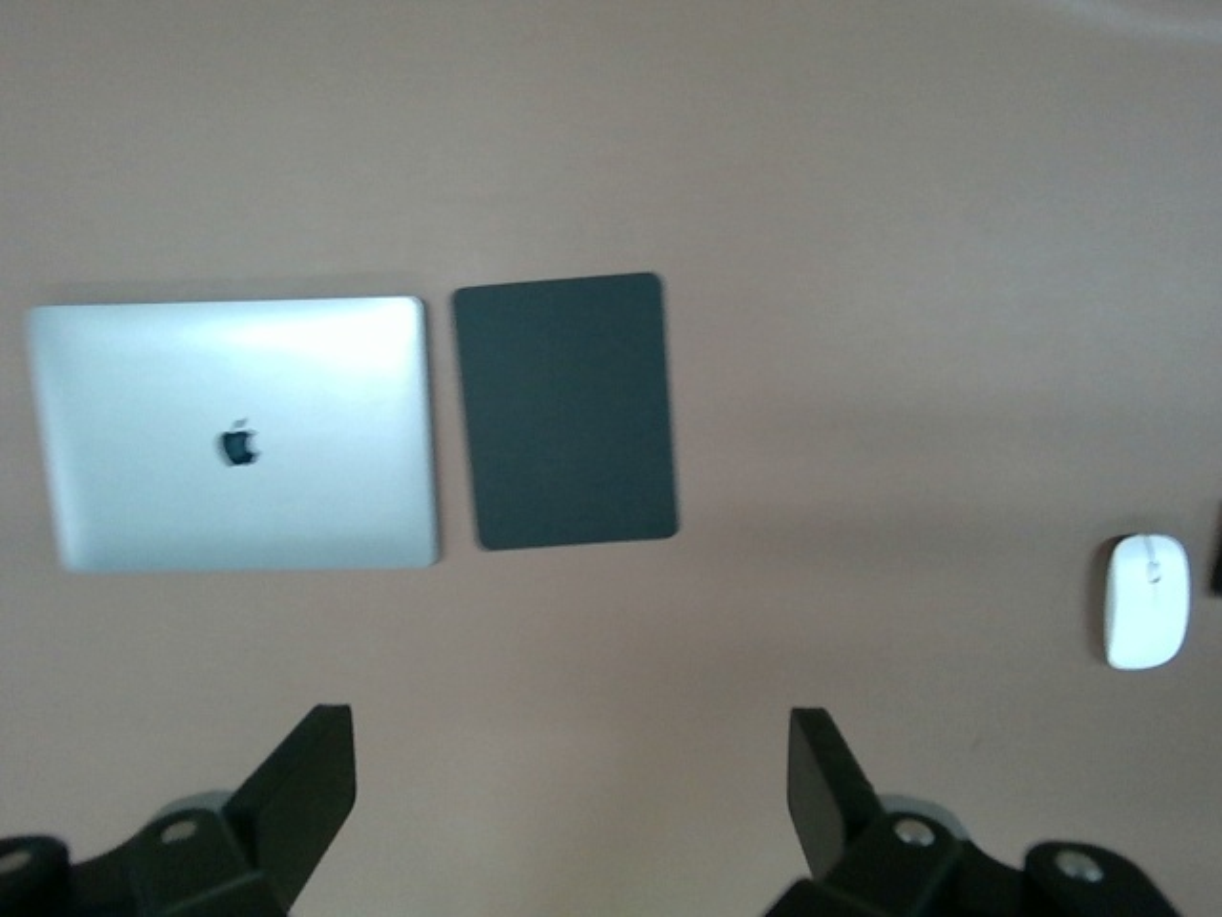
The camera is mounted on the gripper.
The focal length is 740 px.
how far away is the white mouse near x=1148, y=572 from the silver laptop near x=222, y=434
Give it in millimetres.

737 millimetres

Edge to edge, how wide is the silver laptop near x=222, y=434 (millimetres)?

211 millimetres

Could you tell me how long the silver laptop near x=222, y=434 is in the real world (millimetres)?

312 millimetres

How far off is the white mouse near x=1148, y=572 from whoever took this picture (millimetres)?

577 millimetres

